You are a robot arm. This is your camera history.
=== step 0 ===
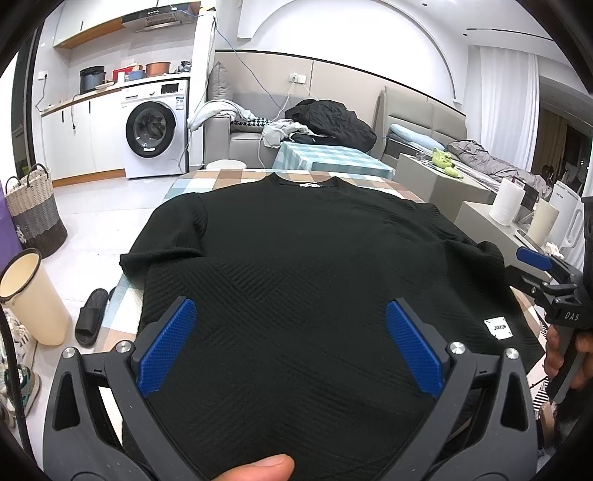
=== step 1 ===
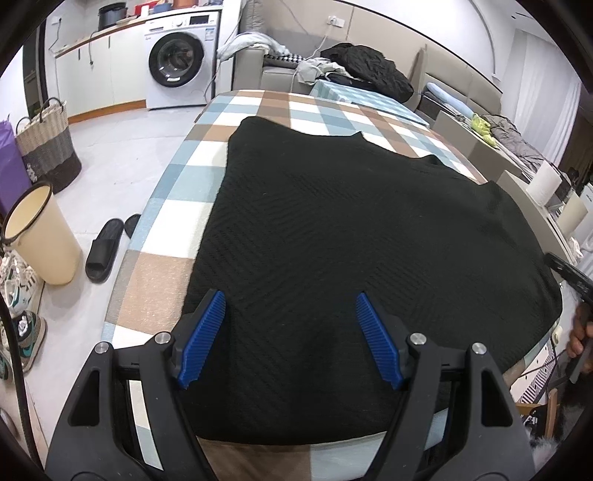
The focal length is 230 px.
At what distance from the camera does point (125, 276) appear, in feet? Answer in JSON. {"result_ft": 0.5}
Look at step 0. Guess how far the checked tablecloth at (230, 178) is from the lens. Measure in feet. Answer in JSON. {"result_ft": 2.4}
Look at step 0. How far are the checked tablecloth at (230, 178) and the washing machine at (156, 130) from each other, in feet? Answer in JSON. {"result_ft": 6.3}
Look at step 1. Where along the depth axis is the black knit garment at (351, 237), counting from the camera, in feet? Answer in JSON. {"result_ft": 0.7}
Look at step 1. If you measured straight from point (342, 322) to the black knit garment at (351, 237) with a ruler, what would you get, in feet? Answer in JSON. {"result_ft": 0.3}
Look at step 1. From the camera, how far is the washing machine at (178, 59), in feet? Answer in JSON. {"result_ft": 4.8}
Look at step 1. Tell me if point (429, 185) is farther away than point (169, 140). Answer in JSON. {"result": false}
